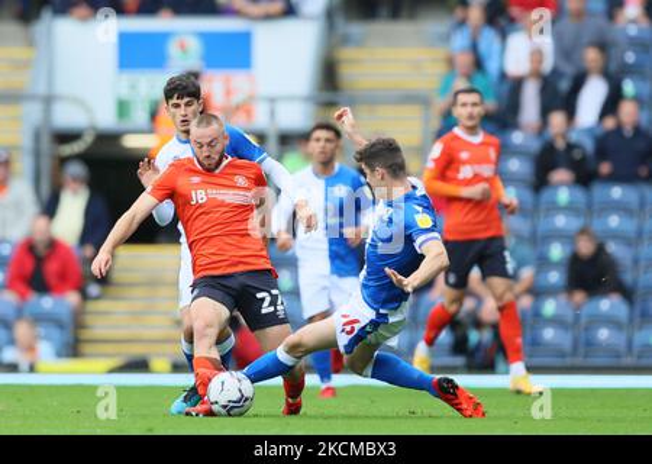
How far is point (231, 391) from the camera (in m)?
11.26
